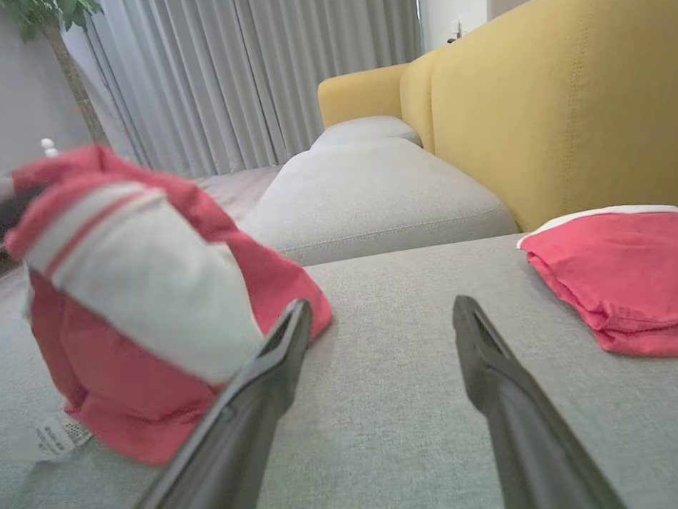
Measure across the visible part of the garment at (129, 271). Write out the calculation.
Real size ≈ 12.6 cm
Endpoints: (39, 347), (214, 201)
Size in pixels = √((214 − 39)² + (347 − 201)²) = 228 px
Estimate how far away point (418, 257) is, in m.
0.419
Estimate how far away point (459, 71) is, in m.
0.978
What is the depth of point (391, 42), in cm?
313.1
